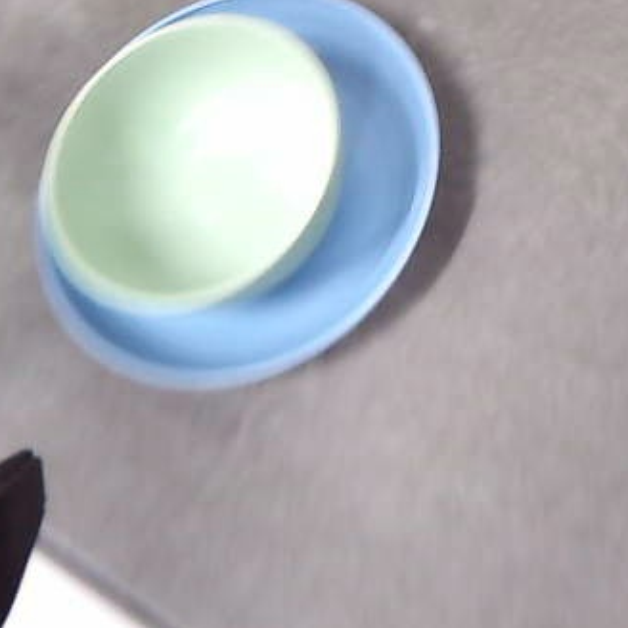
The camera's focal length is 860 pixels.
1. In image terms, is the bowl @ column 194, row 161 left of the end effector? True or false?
True.
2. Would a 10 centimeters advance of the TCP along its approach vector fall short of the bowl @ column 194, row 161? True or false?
True.
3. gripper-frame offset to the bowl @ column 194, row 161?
8.1 centimeters left, 3.1 centimeters down, 30.7 centimeters forward.
